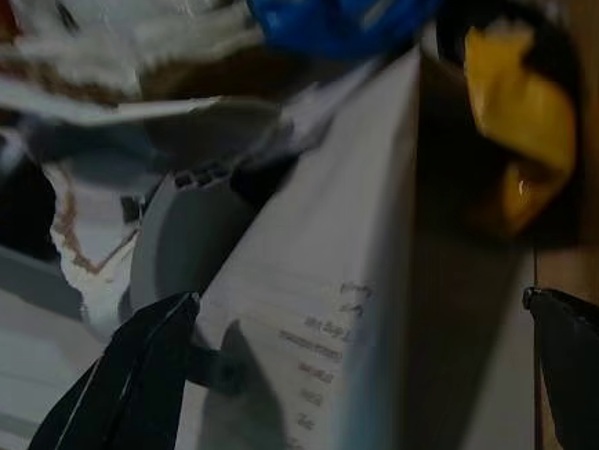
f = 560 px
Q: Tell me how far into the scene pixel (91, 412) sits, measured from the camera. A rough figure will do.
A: 7 centimetres
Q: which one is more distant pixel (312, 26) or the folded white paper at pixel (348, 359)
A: pixel (312, 26)
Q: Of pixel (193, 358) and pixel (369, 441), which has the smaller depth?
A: pixel (369, 441)
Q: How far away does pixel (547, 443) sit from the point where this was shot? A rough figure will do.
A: 11 centimetres
